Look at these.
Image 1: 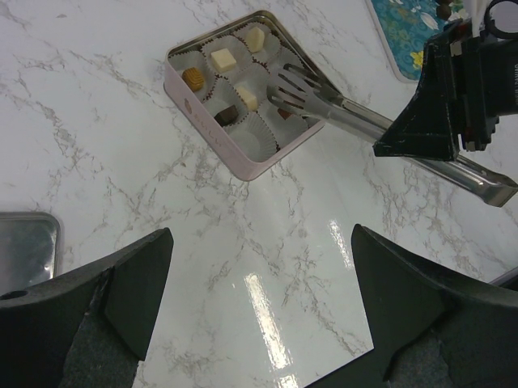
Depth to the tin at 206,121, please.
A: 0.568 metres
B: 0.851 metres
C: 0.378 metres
C
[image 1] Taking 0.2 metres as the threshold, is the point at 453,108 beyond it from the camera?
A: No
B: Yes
B
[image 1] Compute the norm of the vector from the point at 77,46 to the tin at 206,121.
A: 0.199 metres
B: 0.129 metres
A
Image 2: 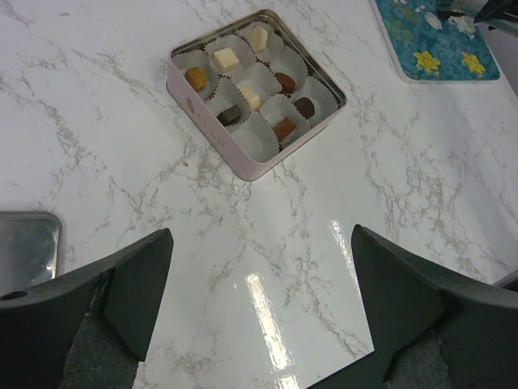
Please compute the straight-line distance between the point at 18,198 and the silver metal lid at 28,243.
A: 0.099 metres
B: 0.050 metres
B
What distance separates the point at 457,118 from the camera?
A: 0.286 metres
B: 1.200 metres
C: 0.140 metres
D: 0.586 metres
D
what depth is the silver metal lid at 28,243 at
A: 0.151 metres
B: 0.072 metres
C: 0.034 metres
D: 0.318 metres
D
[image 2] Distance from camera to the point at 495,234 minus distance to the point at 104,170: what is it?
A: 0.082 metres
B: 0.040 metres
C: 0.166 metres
C
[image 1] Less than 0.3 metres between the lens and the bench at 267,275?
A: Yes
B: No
B
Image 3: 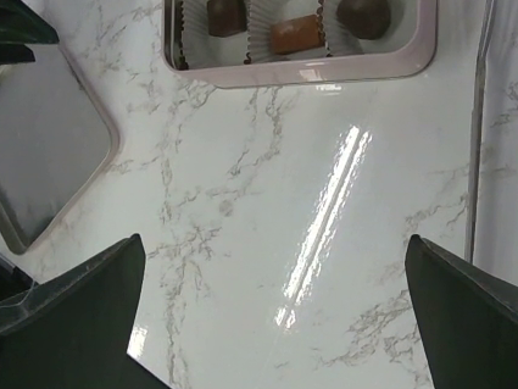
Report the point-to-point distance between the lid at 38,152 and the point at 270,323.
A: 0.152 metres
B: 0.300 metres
B
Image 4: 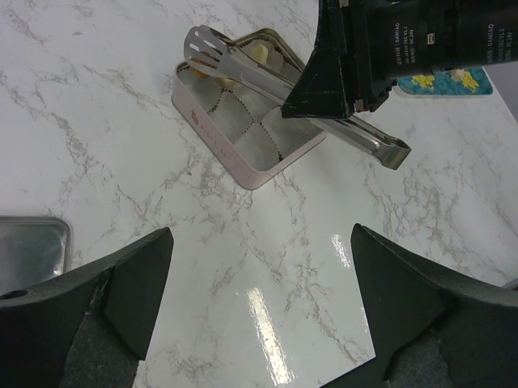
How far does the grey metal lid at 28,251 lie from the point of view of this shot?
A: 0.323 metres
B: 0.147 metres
A
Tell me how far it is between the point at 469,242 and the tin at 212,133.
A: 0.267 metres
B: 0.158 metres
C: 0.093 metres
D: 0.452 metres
D
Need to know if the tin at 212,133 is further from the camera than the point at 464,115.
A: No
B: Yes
A
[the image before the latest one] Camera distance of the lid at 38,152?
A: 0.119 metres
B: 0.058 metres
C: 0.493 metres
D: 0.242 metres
C
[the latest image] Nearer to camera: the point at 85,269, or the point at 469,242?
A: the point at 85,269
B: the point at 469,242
A
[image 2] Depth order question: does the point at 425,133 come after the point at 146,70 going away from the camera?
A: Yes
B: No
A
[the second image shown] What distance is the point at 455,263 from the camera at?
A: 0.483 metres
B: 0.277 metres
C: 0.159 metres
A
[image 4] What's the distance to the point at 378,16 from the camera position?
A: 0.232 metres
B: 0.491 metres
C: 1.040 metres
A
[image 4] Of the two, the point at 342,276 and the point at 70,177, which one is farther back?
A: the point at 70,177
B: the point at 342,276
B
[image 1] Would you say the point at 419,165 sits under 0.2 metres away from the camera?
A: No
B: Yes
A
